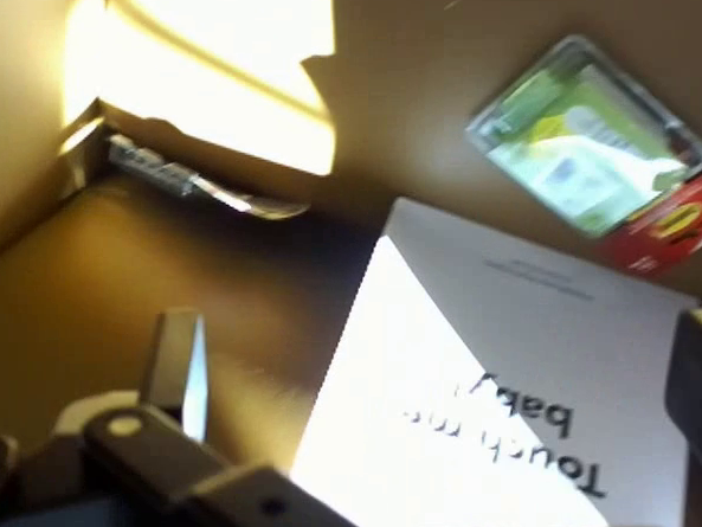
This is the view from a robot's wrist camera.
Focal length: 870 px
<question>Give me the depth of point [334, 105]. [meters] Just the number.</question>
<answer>0.662</answer>
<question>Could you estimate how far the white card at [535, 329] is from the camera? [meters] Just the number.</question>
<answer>0.613</answer>
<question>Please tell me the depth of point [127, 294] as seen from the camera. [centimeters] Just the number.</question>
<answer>66.4</answer>
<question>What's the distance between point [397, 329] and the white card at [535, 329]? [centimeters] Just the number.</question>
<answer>9.7</answer>
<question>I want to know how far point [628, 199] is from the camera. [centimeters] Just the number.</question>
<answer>62.4</answer>
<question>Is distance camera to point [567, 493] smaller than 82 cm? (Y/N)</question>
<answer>Y</answer>
